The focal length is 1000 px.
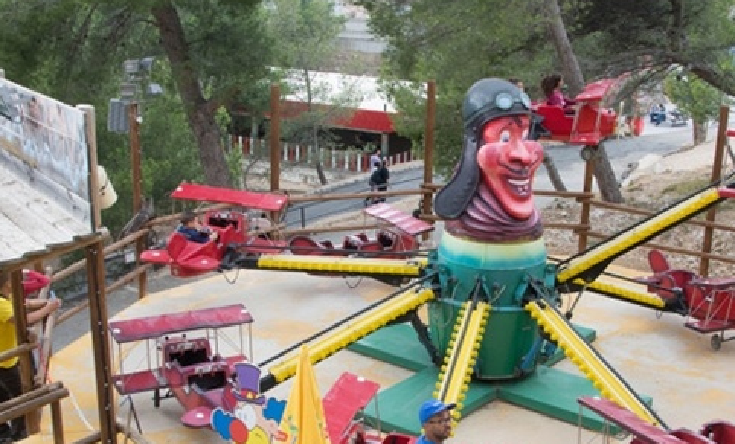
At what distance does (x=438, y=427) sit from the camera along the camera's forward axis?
19.3 ft

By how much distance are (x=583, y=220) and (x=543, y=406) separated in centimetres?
464

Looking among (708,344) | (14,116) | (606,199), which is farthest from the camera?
(606,199)

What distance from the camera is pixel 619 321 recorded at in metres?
11.9

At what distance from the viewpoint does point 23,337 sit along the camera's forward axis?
27.2 ft

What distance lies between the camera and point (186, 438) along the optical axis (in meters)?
8.92

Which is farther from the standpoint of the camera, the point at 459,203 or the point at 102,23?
the point at 102,23

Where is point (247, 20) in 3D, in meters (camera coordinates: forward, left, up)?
(19.07, 2.22, 3.73)

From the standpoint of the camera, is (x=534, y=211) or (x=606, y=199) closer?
(x=534, y=211)

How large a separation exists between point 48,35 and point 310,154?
64.3 feet

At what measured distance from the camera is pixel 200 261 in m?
11.2

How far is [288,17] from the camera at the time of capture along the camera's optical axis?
111 feet

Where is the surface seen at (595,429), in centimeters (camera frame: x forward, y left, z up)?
(899, -208, -189)

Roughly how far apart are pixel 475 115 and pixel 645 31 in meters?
10.7

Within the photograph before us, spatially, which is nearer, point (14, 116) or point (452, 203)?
point (14, 116)

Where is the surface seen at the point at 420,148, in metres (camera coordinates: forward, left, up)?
(25.28, -1.33, 1.83)

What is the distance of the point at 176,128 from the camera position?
21.2 meters

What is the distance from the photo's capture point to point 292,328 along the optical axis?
1159 centimetres

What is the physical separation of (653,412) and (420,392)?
2.26m

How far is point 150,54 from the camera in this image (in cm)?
2030

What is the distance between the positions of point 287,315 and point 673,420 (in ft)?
15.8

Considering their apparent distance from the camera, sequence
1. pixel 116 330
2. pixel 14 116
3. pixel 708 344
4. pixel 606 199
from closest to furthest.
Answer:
pixel 14 116 → pixel 116 330 → pixel 708 344 → pixel 606 199

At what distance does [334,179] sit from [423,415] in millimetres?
30403
